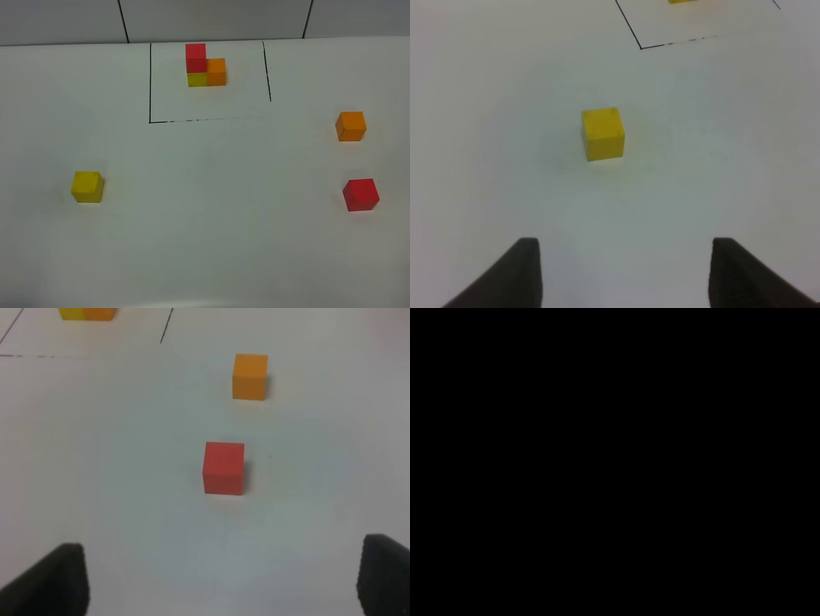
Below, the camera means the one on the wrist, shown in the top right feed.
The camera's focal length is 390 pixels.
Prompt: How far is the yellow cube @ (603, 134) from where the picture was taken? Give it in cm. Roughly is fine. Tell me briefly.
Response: Depth: 40 centimetres.

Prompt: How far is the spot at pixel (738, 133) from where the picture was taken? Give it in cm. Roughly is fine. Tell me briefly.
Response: Depth: 45 centimetres.

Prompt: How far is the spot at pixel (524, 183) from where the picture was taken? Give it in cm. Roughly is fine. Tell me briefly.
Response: Depth: 41 centimetres.

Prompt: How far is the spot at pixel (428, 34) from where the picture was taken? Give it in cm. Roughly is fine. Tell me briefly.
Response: Depth: 56 centimetres.

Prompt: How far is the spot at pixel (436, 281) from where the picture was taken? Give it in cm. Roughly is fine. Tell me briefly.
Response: Depth: 35 centimetres.

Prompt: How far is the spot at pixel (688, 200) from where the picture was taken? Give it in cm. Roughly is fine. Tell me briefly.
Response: Depth: 40 centimetres.

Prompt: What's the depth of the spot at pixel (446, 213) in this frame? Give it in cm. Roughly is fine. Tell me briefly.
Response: Roughly 39 centimetres.

